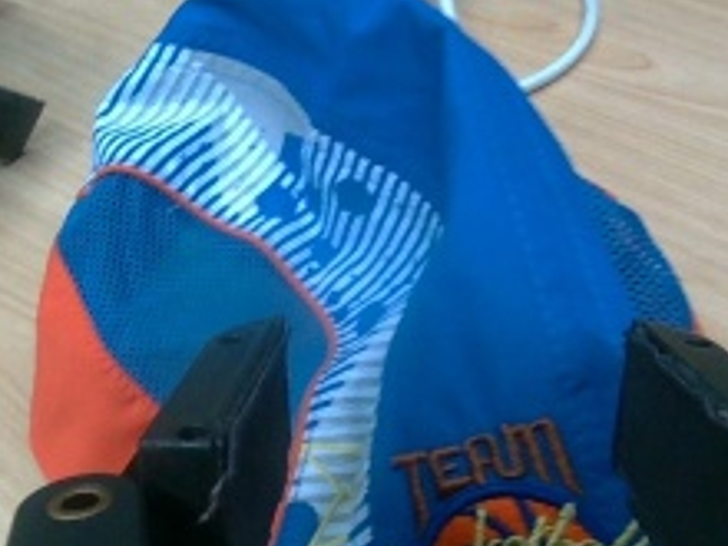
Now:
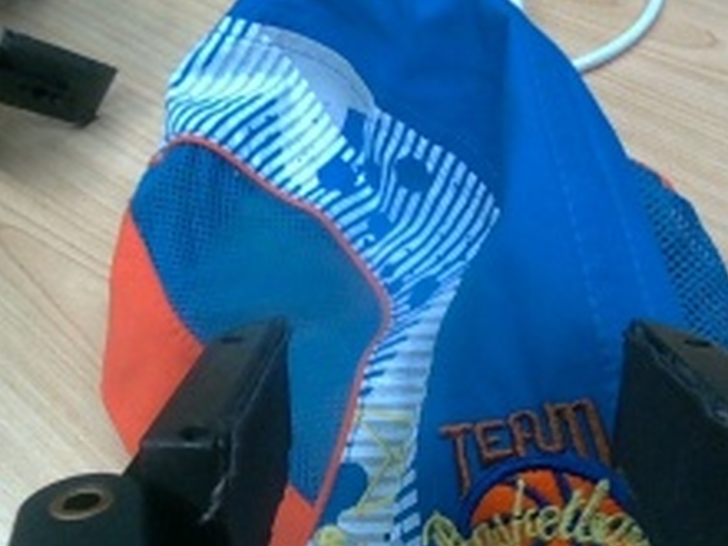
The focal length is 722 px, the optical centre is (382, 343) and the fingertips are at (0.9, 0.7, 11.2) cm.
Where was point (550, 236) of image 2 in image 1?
[501, 251]
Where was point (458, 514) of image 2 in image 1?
out of view
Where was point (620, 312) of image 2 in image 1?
[576, 325]
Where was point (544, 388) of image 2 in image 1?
[500, 410]
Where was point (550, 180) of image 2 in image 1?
[497, 194]
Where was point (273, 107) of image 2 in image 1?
[207, 134]
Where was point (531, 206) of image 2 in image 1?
[478, 223]
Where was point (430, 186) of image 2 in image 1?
[373, 208]
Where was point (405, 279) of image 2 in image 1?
[351, 306]
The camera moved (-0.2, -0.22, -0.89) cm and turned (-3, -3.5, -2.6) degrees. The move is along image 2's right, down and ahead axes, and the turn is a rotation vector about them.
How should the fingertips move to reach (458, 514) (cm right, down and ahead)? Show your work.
Match in image 1: out of view, so can't triangulate
Estimated depth: about 13.7 cm
Right of the camera = (x - centre x) * depth / focal length = (458 - 382) * 13.7 / 722 = 1.4 cm
Down from the camera = (y - centre y) * depth / focal length = (514 - 343) * 13.7 / 722 = 3.2 cm
From the fingertips = (right, down, depth) - fingertips = (1.4, 3.2, 13.7) - (0.9, 0.7, 11.2) = (0.5, 2.5, 2.5) cm
Between the fingers? no
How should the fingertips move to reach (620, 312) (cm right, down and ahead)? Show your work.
Match in image 1: (576, 325)
Lens distortion: small
Corrected for the turn = (576, 325) rotated by (3, 3.5, 2.6) degrees = (626, 296)
Parallax in y = 296 - 312 = -16 px
Pixels from centre = 296 - 343 = -47 px
Depth = (focal length * move down - pixels from centre * move ahead) / parallax = (722 * (-0.22) - (-47) * (-0.89)) / (-16) = (-158.84 - 41.83) / (-16) = -200.67 / (-16) = 12.5 cm
Right of the camera = (x - centre x) * depth / focal length = (620 - 382) * 12.5 / 722 = 4.1 cm
Down from the camera = (y - centre y) * depth / focal length = (312 - 343) * 12.5 / 722 = -0.5 cm
From the fingertips = (right, down, depth) - fingertips = (4.1, -0.5, 12.5) - (0.9, 0.7, 11.2) = (3.2, -1.2, 1.3) cm
Between the fingers? no
